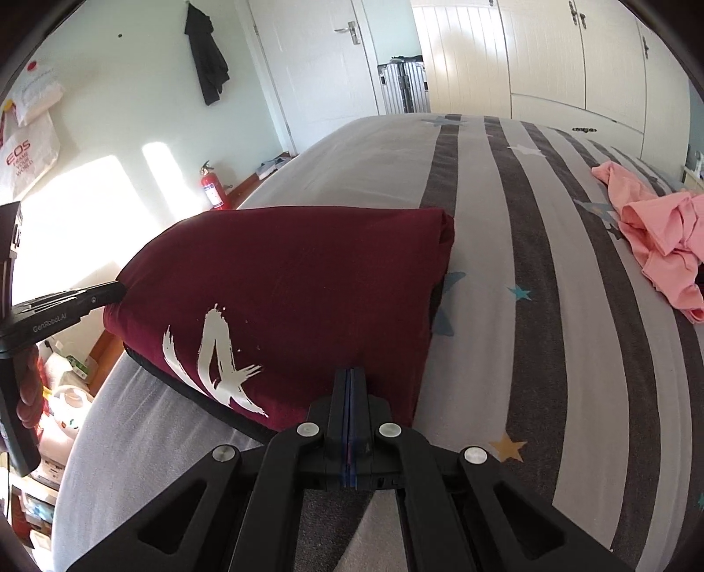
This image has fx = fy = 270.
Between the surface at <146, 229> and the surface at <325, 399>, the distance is 62 inches.
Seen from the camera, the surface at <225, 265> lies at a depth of 7 inches.
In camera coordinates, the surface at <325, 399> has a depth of 4 inches.
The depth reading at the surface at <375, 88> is 55 inches.
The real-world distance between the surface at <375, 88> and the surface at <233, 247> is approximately 73 inches.
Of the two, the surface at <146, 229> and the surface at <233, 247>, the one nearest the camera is the surface at <233, 247>.
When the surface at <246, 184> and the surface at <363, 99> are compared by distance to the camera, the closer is the surface at <363, 99>.
